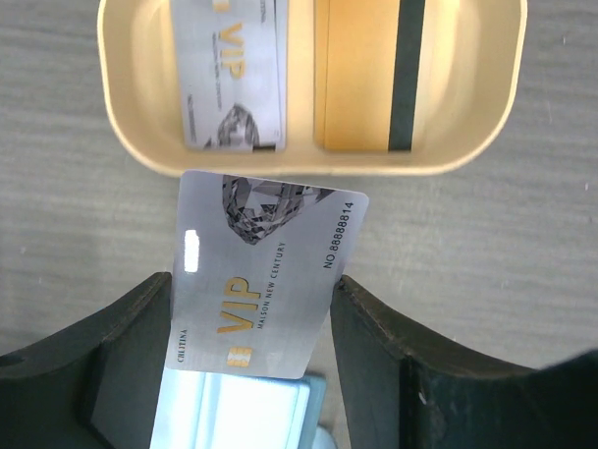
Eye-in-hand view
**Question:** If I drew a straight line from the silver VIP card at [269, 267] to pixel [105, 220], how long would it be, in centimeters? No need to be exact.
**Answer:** 16 centimeters

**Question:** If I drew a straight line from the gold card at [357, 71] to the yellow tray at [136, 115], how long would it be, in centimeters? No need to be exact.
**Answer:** 12 centimeters

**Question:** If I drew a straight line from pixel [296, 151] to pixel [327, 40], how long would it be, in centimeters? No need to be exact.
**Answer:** 6 centimeters

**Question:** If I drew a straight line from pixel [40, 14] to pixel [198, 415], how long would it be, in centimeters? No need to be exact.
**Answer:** 27 centimeters

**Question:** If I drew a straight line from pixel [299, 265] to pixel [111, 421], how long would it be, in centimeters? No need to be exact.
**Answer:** 7 centimeters

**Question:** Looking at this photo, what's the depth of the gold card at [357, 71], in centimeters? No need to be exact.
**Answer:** 23 centimeters

